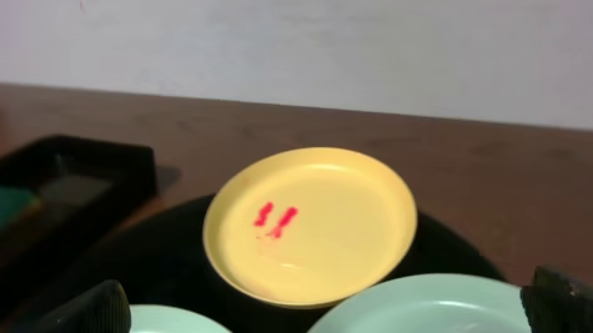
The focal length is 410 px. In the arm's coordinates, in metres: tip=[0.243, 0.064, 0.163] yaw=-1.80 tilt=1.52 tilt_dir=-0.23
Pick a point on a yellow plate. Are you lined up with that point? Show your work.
Yellow plate: pixel (313, 223)
Where the gripper would land if lowered straight down: below the image
Offset right in the image: about -0.013 m
Offset up in the image: about 0.230 m
Image right, in the arm's axes = (cos(yaw), sin(yaw)) = (cos(-1.80), sin(-1.80)) = (-0.227, -0.974)
Image up, in the arm's axes = (-sin(yaw), cos(yaw)) = (0.974, -0.227)
Move = offset right * image right + offset up * image up = -0.013 * (-0.227, -0.974) + 0.230 * (0.974, -0.227) = (0.227, -0.040) m
Goal = tip + move = (0.243, 0.064) + (0.227, -0.040) = (0.470, 0.024) m
Length of the move = sqrt(0.227^2 + (-0.040)^2) = 0.230 m
Lined up (within 0.02 m)? 0.230 >= 0.02, so no
